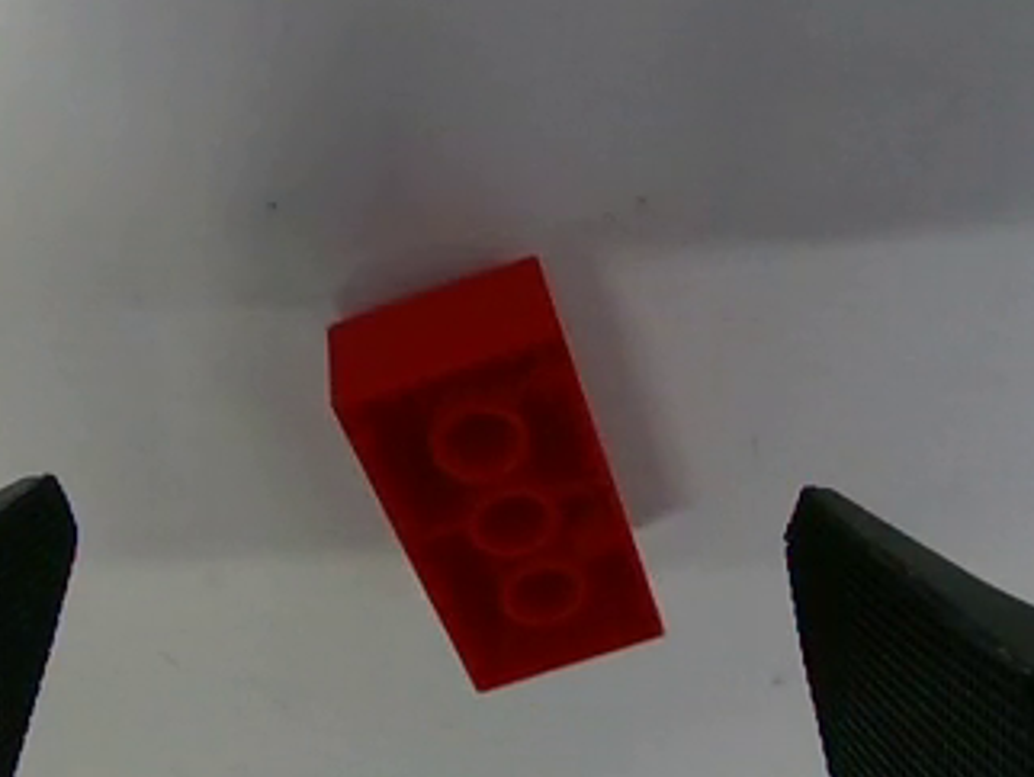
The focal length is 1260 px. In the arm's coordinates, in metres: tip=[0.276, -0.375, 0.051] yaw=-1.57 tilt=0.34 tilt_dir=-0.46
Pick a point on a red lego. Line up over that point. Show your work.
Red lego: at (496, 473)
Going straight down, the gripper lands at: (406, 401)
Error right in the picture ≈ 0.012 m
Error up in the picture ≈ -0.012 m
Picture right, in the arm's axes = (cos(yaw), sin(yaw)) = (cos(-1.57), sin(-1.57)) = (0.001, -1.000)
Picture up, in the arm's axes = (-sin(yaw), cos(yaw)) = (1.000, 0.001)
Move = error right · picture right + error up · picture up = 0.012 · (0.001, -1.000) + (-0.012) · (1.000, 0.001) = (-0.012, -0.012) m
Target = tip + move = (0.276, -0.375) + (-0.012, -0.012) = (0.264, -0.387) m
Length of the move = √((-0.012)² + (-0.012)²) = 0.017 m
Lined up before the move (within 0.02 m)? 0.017 < 0.02, so yes
